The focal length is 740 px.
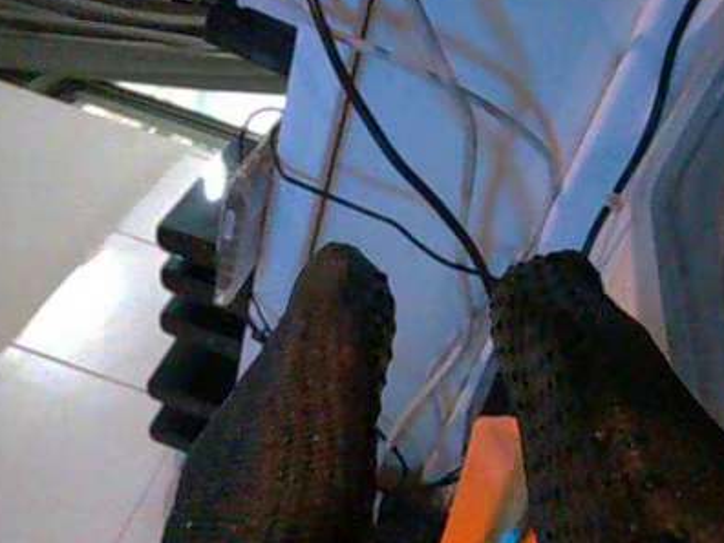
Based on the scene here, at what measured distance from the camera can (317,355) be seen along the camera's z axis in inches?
3.01

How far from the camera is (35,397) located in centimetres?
102.3

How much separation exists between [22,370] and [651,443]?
110.5 centimetres

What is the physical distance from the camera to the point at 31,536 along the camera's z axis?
0.908 meters

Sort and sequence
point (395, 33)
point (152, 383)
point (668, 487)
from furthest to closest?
point (152, 383)
point (395, 33)
point (668, 487)

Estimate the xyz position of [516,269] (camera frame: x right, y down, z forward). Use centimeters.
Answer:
(2.1, 0.0, 9.8)

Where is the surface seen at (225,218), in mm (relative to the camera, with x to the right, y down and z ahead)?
(-97, -39, 531)

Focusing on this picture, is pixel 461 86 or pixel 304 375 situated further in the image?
pixel 461 86

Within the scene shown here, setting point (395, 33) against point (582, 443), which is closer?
point (582, 443)

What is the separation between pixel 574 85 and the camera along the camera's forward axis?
1.538ft

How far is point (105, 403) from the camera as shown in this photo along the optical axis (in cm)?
102.9

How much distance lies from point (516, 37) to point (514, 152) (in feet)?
0.277

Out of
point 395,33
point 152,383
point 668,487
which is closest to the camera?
point 668,487

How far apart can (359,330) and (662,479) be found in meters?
0.035

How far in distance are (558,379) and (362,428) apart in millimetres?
23

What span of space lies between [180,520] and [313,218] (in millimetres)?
504

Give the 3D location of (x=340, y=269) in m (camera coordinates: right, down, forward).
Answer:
(-0.003, 0.000, 0.092)

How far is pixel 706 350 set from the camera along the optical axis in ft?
1.007

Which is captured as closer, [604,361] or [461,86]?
[604,361]

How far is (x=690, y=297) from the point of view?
1.111 ft

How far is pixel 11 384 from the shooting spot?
1031 millimetres

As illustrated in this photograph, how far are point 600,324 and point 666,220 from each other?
13.30 inches

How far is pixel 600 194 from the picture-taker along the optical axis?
0.492 metres
